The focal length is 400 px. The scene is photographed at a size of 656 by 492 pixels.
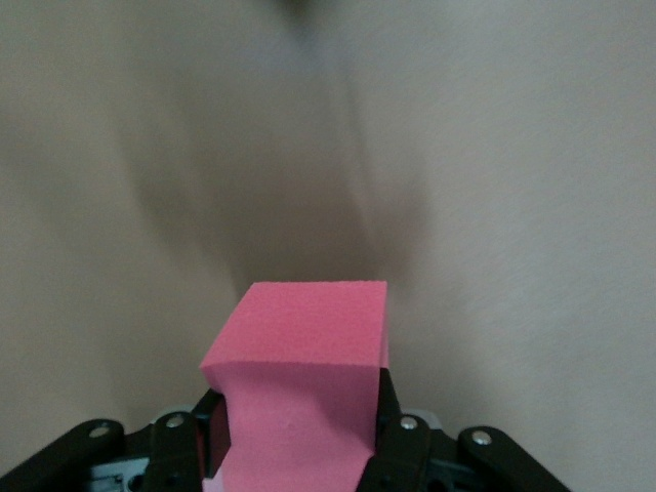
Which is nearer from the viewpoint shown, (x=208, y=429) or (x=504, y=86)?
(x=208, y=429)

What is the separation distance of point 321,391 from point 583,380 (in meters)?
0.140

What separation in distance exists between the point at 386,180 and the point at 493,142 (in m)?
0.048

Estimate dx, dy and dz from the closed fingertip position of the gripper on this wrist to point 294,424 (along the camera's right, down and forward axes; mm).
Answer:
(-2, -5, -34)

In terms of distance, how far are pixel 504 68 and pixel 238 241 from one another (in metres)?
0.145

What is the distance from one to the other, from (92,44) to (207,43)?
61 millimetres

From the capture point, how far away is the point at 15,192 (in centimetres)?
22.3

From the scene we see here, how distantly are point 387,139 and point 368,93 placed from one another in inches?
0.86

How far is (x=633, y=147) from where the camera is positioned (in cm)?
16.0

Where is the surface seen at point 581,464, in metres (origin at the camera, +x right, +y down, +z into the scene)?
(0.126, 0.108, 0.199)

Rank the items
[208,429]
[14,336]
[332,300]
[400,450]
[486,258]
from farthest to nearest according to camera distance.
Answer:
1. [14,336]
2. [486,258]
3. [332,300]
4. [208,429]
5. [400,450]

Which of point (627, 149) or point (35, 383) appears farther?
point (35, 383)

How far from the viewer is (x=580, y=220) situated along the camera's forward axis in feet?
0.560

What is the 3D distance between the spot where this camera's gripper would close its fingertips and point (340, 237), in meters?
0.076

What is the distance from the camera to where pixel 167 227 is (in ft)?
0.689

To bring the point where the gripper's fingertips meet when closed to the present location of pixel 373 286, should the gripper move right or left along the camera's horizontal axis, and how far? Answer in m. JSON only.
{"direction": "right", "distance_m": 0.028}

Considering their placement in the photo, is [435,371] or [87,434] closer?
[87,434]

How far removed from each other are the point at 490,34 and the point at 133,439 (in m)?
0.193

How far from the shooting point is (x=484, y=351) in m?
0.194

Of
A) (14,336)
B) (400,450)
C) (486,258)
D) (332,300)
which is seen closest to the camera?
(400,450)

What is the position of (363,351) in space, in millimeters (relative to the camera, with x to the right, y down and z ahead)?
(10, 32, 126)

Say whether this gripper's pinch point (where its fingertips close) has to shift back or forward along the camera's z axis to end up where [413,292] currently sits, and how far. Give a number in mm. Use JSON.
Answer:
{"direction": "forward", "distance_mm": 29}

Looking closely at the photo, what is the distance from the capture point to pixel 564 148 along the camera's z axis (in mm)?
165

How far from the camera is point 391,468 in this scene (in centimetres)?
8.9

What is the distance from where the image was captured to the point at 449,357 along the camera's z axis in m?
0.198

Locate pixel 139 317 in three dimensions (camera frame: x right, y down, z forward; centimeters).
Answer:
(-11.0, 3.8, 22.8)

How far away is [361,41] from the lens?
0.170 metres
